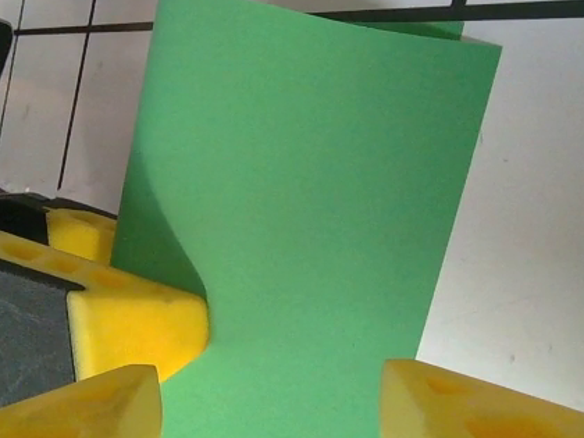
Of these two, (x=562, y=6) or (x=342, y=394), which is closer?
(x=562, y=6)

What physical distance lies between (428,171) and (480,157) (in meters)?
0.01

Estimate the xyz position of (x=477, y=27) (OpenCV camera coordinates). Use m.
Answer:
(0.044, -0.046, 0.132)

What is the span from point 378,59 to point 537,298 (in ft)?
0.22

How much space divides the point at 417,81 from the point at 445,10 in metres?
0.02

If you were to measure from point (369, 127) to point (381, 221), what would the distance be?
0.02 meters

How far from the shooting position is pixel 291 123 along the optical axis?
14.5 cm

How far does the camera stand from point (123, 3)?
0.24 m

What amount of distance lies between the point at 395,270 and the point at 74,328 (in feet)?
0.26

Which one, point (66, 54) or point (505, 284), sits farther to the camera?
point (66, 54)

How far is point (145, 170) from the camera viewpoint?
0.503ft

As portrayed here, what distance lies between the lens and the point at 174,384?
158mm

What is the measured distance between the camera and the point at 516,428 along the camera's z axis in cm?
7.4

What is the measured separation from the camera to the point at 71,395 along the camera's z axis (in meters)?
0.08

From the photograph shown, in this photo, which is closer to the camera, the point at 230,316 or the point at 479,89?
the point at 479,89

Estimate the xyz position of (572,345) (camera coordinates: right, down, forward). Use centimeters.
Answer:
(5.6, 2.5, 11.5)

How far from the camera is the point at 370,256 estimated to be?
14.2 centimetres

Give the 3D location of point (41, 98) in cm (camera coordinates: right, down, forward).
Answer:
(-14.3, -6.9, 29.9)

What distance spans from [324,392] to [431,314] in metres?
0.04

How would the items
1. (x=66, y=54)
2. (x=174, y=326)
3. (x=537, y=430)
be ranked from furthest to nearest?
(x=66, y=54), (x=174, y=326), (x=537, y=430)

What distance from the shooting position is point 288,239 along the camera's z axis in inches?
5.81

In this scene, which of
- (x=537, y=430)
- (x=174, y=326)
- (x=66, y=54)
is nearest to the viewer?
(x=537, y=430)

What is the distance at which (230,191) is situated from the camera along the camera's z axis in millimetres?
149
